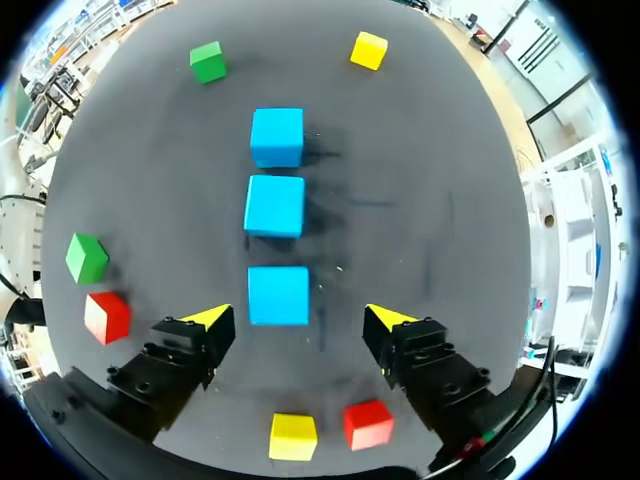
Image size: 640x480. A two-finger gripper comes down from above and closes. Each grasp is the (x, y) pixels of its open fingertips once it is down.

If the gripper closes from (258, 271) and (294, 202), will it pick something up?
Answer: No

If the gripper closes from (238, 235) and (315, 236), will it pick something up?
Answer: Yes

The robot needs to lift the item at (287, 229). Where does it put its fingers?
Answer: [[236, 211], [319, 215]]

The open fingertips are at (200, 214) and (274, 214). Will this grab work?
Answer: No

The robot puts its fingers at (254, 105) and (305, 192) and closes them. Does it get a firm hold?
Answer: No

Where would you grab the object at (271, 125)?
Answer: [[242, 146], [317, 146]]

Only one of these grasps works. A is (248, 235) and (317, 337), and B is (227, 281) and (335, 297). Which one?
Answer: B

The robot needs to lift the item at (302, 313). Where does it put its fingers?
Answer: [[238, 290], [323, 290]]

